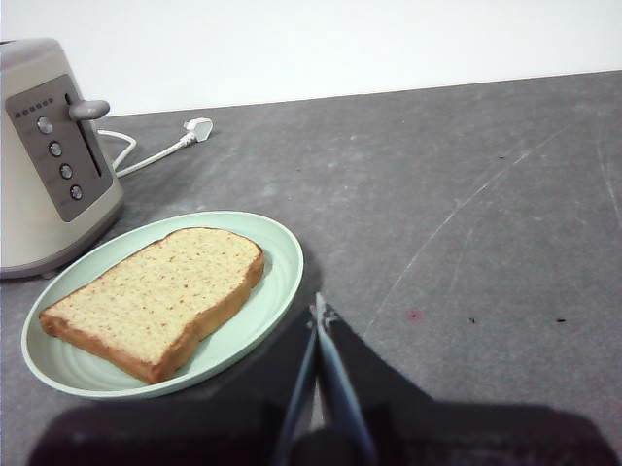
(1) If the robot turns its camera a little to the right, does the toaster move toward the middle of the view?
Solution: No.
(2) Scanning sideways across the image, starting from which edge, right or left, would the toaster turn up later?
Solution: Right.
